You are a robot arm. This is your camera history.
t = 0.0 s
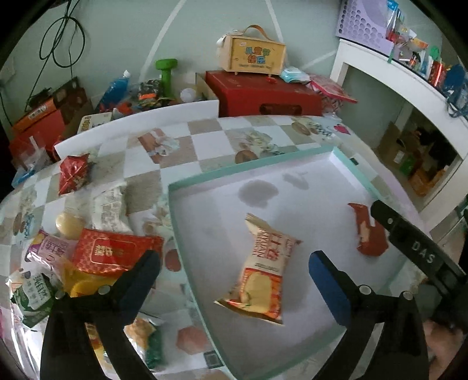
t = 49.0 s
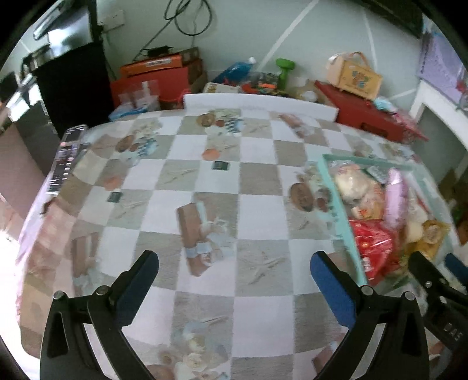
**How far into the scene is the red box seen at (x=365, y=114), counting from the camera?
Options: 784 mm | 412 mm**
412 mm

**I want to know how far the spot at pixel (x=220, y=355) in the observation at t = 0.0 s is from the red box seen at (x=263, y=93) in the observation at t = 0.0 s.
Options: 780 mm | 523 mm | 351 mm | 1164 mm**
523 mm

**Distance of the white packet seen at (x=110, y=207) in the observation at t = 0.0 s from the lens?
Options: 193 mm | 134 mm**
193 mm

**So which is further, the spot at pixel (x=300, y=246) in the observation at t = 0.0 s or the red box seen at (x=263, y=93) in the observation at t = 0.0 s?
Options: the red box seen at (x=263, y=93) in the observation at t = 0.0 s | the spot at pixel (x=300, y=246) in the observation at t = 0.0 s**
the red box seen at (x=263, y=93) in the observation at t = 0.0 s

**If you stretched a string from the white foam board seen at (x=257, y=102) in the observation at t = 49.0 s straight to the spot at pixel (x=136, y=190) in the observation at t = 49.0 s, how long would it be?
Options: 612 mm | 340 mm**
340 mm

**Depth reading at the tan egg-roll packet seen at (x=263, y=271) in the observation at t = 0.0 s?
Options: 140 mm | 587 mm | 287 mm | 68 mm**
140 mm

